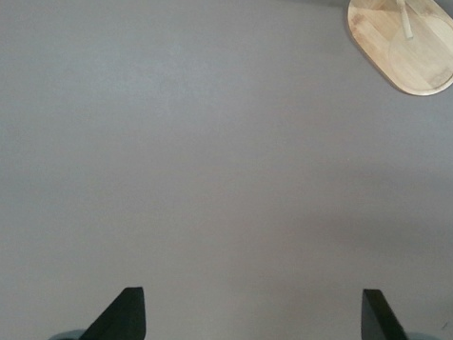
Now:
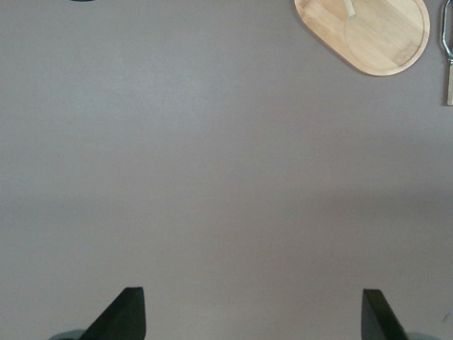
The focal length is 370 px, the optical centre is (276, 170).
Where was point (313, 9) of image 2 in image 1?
[364, 26]
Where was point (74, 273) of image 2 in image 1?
[102, 244]
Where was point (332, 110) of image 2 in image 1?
[367, 121]
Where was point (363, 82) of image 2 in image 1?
[398, 98]
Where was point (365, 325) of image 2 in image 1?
on the gripper
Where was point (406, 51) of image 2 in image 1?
[442, 76]
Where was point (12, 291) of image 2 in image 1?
[39, 254]
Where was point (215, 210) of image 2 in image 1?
[246, 200]
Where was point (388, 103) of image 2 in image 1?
[419, 120]
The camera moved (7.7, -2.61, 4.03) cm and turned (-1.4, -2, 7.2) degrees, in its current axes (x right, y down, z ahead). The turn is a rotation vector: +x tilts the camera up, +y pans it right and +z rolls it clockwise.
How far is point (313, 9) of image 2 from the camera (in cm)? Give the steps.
Same point in image 1: (364, 26)
Lens distortion: small
Corrected for the turn = (364, 26) rotated by (1.4, 2, -7.2) degrees = (359, 3)
Disparity in x = 359 - 313 = 46 px
Pixels from centre = 359 - 276 = 83 px
Depth = (focal length * move right - pixels from centre * move ahead) / disparity = (370 * 7.7 - 83 * 4.03) / 46 = (2849 - 334.49) / 46 = 2514.51 / 46 = 54.7 cm
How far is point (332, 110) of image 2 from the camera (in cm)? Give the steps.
Same point in image 1: (367, 121)
Lens distortion: small
Corrected for the turn = (367, 121) rotated by (1.4, 2, -7.2) degrees = (374, 99)
Disparity in x = 374 - 332 = 42 px
Pixels from centre = 374 - 276 = 98 px
Depth = (focal length * move right - pixels from centre * move ahead) / disparity = (370 * 7.7 - 98 * 4.03) / 42 = (2849 - 394.94) / 42 = 2454.06 / 42 = 58.4 cm
